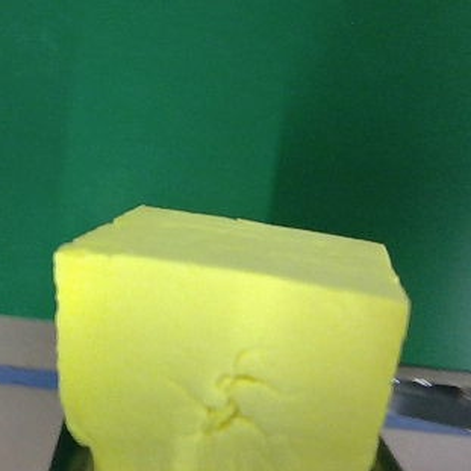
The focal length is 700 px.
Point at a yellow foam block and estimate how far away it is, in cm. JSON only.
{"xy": [229, 349], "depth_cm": 12.4}
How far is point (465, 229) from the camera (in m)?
0.27
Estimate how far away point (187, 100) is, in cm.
26.5
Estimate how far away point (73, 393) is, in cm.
13.1
